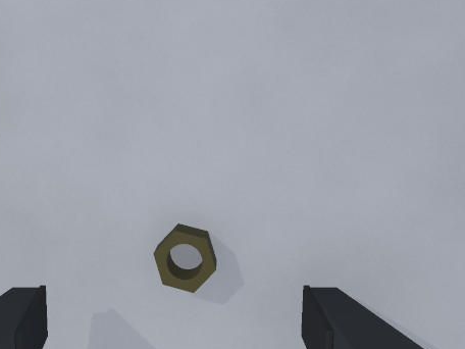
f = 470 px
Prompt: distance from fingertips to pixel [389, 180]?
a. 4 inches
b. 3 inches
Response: b

